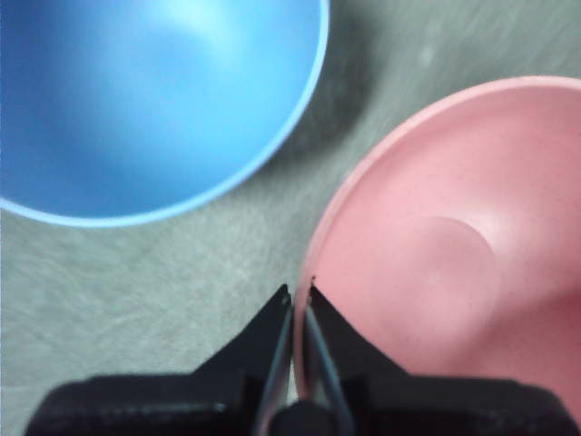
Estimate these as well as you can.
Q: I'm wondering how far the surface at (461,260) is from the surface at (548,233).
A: Roughly 35mm.
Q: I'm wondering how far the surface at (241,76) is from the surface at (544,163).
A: Roughly 135mm.
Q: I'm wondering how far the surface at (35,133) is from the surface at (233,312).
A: Roughly 112mm.
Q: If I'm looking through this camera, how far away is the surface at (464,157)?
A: Roughly 159mm.
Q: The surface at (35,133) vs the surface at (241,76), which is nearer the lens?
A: The surface at (35,133).
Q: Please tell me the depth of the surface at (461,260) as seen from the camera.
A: Roughly 180mm.
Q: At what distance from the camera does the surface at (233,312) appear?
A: Roughly 199mm.
